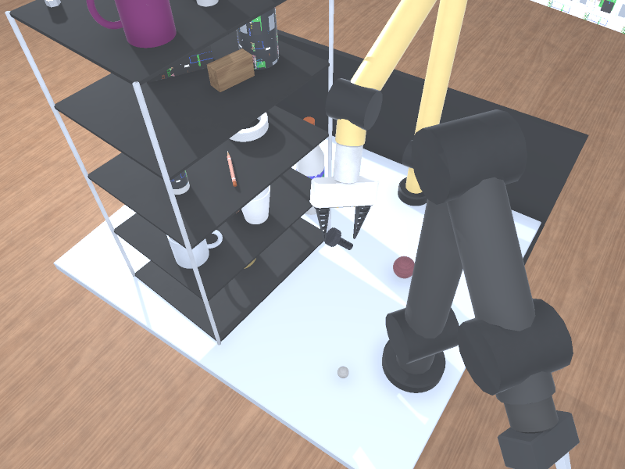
Between the point at 113,464 and the bolt seen at 336,239, what's the distance?
I get 1.28 metres.
Quick one: depth of the ball seen at 403,266?
1.29 metres or so.
depth from camera for the block seen at 230,69
Approximately 0.95 metres.
Find which of the point at 623,204 and the point at 304,359 lies farther from the camera.
The more distant is the point at 623,204.
The point at 304,359 and the block seen at 230,69: distance?
0.65 metres
Can you tell me whether the point at 113,464 or the point at 405,384 is closer to the camera?
That would be the point at 405,384.
Depth estimate for the bolt seen at 336,239, please.
I'd estimate 1.05 metres.
When you look at this photo, can you tell me which of the two, the point at 201,35 or the point at 387,352, is positioned farther away from the camera that took it?
The point at 387,352 is the farther one.
